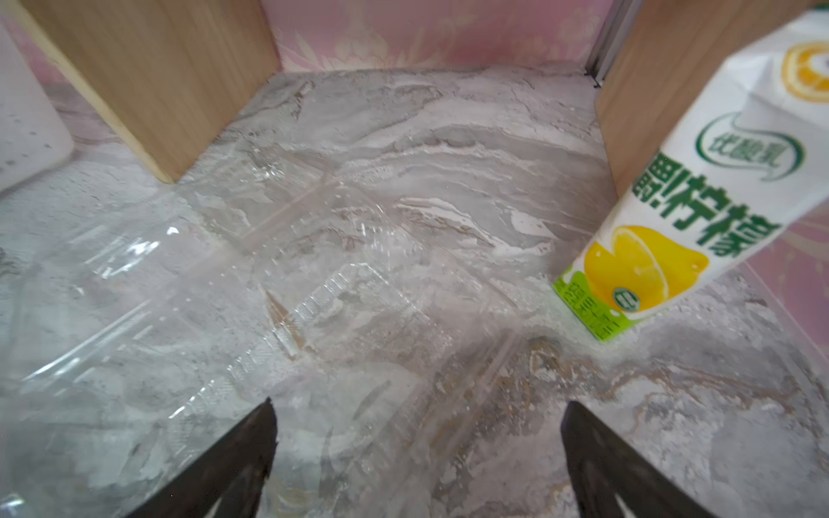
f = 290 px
From the end effector fingertips to the white lemon-printed carton near [673, 202] it is 12.5 cm.
